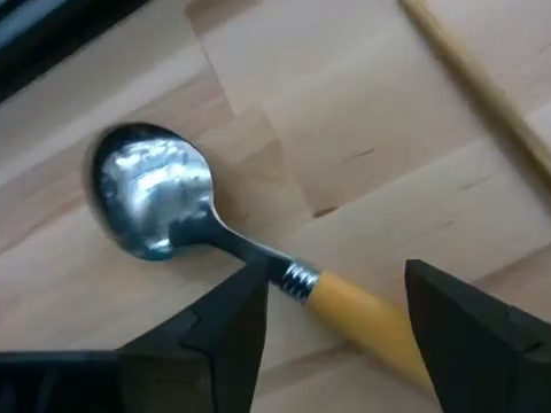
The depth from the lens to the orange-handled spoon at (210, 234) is 5 inches.
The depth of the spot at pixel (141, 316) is 5 inches.
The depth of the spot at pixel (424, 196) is 4 inches.
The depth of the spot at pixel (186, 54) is 5 inches.
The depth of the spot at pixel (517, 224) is 4 inches.
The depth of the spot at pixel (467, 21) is 4 inches.
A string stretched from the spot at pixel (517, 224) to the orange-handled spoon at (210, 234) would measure 4 inches.
